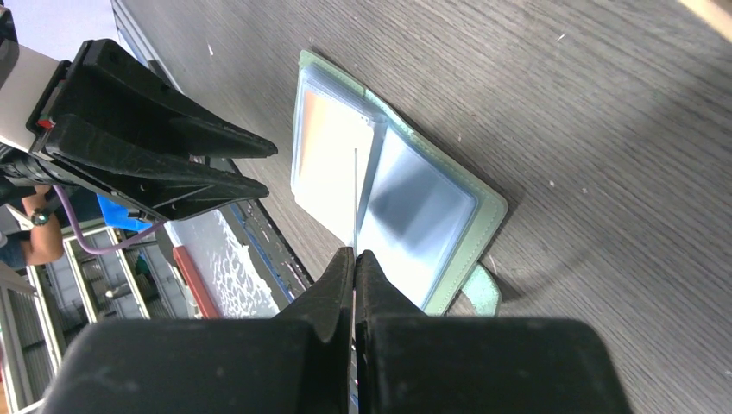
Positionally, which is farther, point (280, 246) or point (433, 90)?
point (280, 246)

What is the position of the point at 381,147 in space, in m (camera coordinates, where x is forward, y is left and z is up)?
(0.196, -0.010, 0.034)

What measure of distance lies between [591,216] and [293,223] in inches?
9.89

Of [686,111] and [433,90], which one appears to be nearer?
[686,111]

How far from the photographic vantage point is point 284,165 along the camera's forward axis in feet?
1.037

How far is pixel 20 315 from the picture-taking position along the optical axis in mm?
3265

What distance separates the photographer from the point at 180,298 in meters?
3.847

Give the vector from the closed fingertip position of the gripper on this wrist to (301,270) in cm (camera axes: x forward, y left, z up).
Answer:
(21.1, 5.5, -3.9)

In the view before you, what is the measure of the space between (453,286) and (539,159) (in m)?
0.080

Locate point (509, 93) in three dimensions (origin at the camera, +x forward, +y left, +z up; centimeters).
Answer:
(14.3, -5.7, 4.5)

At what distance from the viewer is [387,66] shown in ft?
0.615

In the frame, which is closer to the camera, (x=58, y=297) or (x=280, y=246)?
(x=280, y=246)

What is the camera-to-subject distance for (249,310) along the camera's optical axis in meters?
0.557

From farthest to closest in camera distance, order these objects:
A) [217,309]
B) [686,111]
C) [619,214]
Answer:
1. [217,309]
2. [619,214]
3. [686,111]

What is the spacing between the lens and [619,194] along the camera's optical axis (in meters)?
0.124

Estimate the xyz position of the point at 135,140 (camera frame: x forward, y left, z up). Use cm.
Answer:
(24.4, 14.9, 4.7)

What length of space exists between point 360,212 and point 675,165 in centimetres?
14.8

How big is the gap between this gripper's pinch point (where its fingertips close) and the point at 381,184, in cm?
6.5

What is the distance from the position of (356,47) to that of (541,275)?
0.483ft

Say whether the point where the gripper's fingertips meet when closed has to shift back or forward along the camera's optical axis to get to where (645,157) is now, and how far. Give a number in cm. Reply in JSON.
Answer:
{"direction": "back", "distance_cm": 3.4}

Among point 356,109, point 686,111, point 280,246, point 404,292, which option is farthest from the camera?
point 280,246

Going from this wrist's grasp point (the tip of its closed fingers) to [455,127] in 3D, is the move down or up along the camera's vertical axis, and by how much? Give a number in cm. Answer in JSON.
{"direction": "up", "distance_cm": 5.6}

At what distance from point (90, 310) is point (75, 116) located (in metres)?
4.227

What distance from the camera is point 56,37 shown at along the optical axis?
0.611 metres

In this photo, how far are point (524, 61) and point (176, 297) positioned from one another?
4310 mm

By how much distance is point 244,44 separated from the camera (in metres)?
0.302

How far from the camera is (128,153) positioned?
0.706 ft
